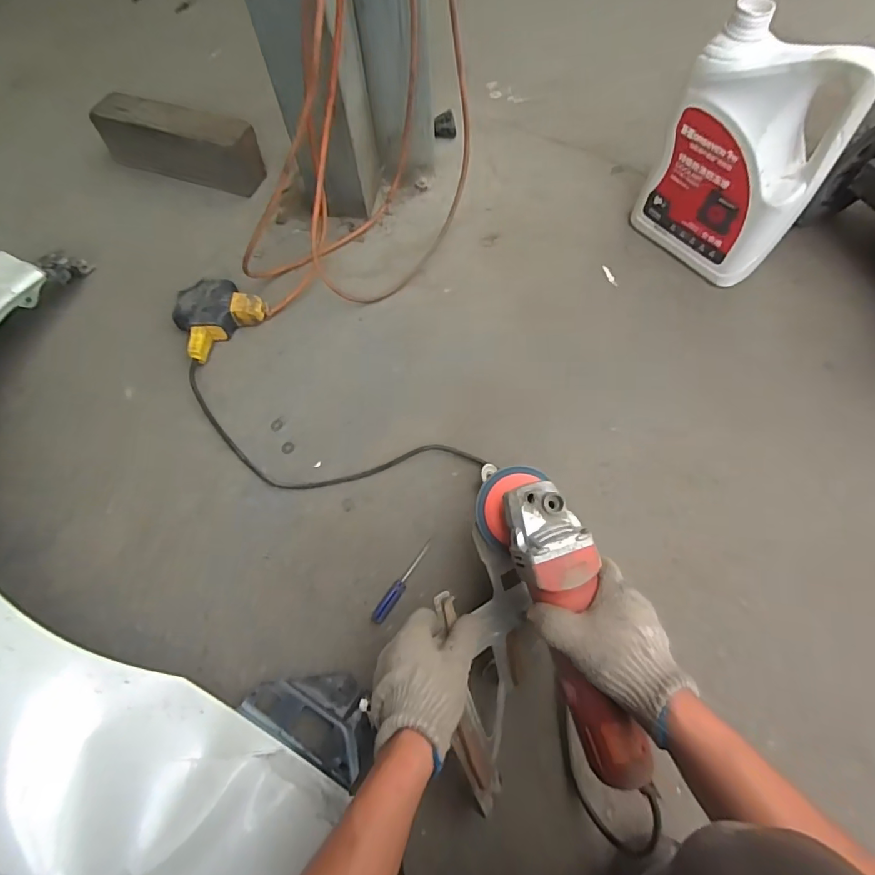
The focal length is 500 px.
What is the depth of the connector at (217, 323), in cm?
76.8
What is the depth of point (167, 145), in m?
0.865
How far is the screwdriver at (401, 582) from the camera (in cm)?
61.1
